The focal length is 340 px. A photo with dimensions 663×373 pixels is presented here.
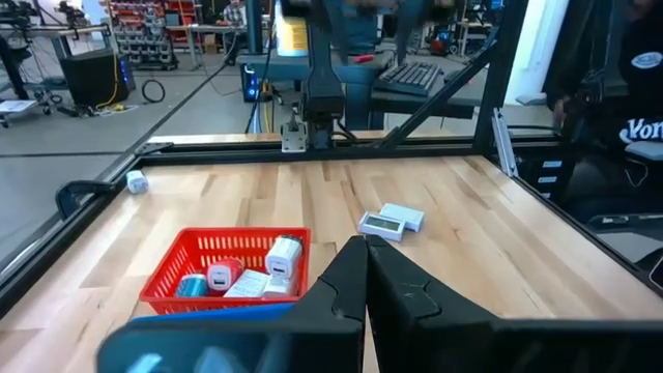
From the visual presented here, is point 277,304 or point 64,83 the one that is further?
point 64,83

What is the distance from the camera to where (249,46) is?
1070 millimetres

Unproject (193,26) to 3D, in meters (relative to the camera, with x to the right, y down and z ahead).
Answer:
(-1.793, -2.070, 4.227)

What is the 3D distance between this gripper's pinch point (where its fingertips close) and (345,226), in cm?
39.2

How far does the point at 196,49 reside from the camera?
181.55 inches

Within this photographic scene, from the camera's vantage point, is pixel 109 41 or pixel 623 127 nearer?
pixel 623 127

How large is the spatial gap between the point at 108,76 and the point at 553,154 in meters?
4.189

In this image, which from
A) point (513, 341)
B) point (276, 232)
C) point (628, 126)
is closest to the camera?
point (513, 341)

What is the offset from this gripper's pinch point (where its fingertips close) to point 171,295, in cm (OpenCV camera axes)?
(-17.7, 9.0, 23.2)

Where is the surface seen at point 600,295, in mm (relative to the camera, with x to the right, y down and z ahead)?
(307, 123, 383)

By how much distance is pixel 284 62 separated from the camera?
95.7 cm

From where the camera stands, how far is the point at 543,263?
0.430 meters

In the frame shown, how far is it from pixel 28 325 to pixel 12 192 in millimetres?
2522

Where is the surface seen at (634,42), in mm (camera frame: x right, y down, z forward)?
(596, -290, 660)

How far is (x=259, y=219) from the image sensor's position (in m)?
0.514

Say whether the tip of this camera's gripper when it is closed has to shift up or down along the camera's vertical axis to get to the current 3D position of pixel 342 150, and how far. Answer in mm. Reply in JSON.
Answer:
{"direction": "up", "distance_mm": 100}

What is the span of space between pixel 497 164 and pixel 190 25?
4.605 metres

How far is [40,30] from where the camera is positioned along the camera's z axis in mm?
3367

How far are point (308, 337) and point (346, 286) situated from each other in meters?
0.036

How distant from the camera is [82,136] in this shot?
2.983 metres

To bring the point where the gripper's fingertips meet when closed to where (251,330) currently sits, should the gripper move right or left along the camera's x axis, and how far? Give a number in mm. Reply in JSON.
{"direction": "left", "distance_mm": 19}

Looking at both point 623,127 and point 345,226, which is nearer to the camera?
point 345,226

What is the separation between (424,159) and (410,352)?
688mm

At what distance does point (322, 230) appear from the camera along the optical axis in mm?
488

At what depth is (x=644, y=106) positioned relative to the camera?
28.17 inches

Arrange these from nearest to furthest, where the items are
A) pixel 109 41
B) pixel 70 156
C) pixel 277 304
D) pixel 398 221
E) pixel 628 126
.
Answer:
pixel 277 304, pixel 398 221, pixel 628 126, pixel 70 156, pixel 109 41

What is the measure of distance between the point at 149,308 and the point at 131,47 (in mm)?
4887
